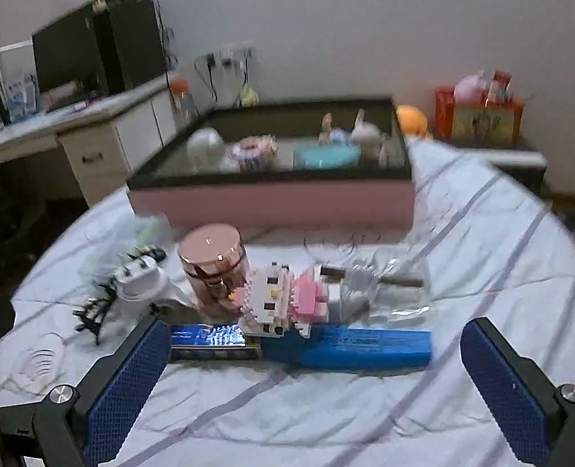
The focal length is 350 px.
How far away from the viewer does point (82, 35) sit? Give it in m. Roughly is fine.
~1.19 m

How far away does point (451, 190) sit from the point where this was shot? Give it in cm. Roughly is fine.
~32 cm

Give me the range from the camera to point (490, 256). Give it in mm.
~237 mm

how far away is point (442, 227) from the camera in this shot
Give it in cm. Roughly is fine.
~28 cm

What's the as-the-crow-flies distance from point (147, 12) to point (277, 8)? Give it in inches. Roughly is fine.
~21 in

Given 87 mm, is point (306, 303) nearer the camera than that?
no

